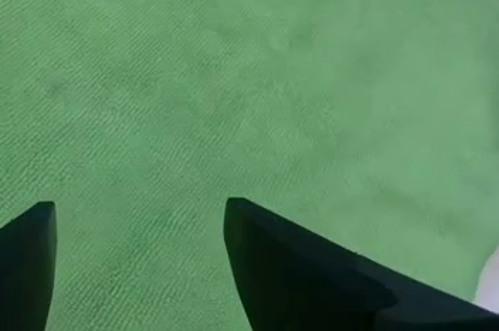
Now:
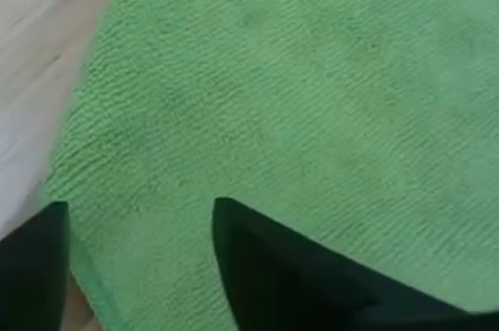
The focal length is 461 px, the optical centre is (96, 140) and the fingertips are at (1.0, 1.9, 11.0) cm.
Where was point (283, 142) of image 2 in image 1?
[98, 172]
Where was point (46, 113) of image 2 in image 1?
out of view
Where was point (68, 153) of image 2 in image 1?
out of view
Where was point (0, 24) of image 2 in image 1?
out of view
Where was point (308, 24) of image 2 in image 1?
[98, 81]
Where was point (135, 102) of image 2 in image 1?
out of view
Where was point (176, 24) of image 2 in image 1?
[1, 109]
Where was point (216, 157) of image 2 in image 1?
[53, 197]
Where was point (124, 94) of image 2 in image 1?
out of view
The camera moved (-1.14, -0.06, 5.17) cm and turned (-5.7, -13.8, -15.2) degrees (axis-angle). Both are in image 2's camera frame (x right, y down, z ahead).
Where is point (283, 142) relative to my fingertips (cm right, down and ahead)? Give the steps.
In image 1: (98, 172)
Lens distortion: small
With the camera's turn undone = (98, 172) rotated by (5.7, 13.8, 15.2) degrees = (207, 141)
Parallax in x = 207 - 283 = -76 px
Pixels from centre = 207 - 96 = 111 px
Depth = (focal length × move right - pixels from centre × move ahead) / parallax = (461 × (-1.14) - 111 × 5.17) / (-76) = (-525.54 - 573.87) / (-76) = -1099.41 / (-76) = 14.5 cm
Right of the camera = (x - centre x) × depth / focal length = (283 - 96) × 14.5 / 461 = 5.9 cm
Down from the camera = (y - centre y) × depth / focal length = (142 - 140) × 14.5 / 461 = 0.1 cm
From the fingertips = (right, down, depth) - fingertips = (5.9, 0.1, 14.5) - (1.0, 1.9, 11.0) = (4.9, -1.8, 3.5) cm
Between the fingers? no
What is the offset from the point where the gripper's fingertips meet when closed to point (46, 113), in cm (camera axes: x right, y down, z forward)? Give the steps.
In image 1: out of view, so can't triangulate
Estimated depth ≈ 14.6 cm
Right of the camera = (x - centre x) × depth / focal length = (46 - 96) × 14.6 / 461 = -1.6 cm
Down from the camera = (y - centre y) × depth / focal length = (113 - 140) × 14.6 / 461 = -0.9 cm
From the fingertips = (right, down, depth) - fingertips = (-1.6, -0.9, 14.6) - (1.0, 1.9, 11.0) = (-2.6, -2.8, 3.6) cm
Between the fingers? no
